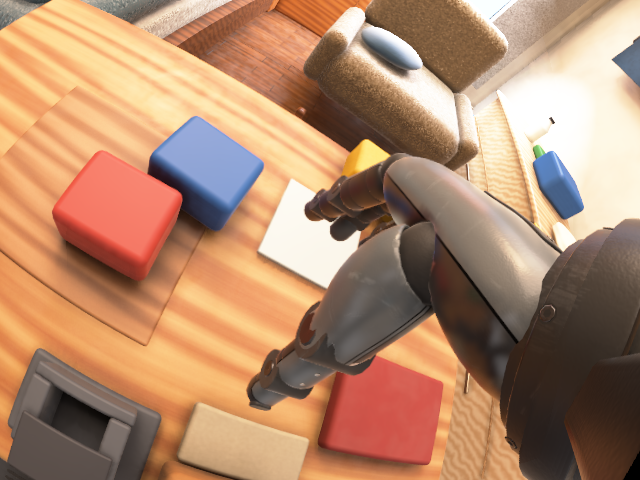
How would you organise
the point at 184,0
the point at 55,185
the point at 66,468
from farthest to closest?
the point at 184,0, the point at 55,185, the point at 66,468

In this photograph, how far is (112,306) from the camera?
26.9 centimetres

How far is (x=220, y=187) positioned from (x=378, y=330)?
270 mm

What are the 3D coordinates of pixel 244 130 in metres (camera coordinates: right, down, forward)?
(-0.111, -0.162, 0.449)

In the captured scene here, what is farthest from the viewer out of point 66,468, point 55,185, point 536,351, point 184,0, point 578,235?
point 578,235

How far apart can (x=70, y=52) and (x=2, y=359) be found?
0.437 metres

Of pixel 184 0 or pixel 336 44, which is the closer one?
pixel 184 0

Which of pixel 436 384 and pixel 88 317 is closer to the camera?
pixel 88 317

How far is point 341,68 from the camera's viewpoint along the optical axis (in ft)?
4.482

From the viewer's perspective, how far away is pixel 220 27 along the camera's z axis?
4.636ft

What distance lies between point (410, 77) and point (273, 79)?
32.58 inches

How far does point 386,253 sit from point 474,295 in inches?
1.19

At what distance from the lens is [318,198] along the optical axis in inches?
7.66

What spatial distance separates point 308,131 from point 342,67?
1056 millimetres

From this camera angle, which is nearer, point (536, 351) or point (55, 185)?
point (536, 351)

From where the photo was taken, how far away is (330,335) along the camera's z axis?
0.100 m

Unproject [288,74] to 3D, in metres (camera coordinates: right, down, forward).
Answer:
(-0.206, -1.080, 1.912)

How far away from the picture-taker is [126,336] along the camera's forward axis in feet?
0.878

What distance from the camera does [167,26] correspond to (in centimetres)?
104.0

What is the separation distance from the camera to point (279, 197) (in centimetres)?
43.4

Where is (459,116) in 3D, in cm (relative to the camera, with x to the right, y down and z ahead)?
(83.6, -74.0, 171.6)

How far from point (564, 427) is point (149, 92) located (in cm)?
51.2

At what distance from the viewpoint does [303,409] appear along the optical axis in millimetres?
333
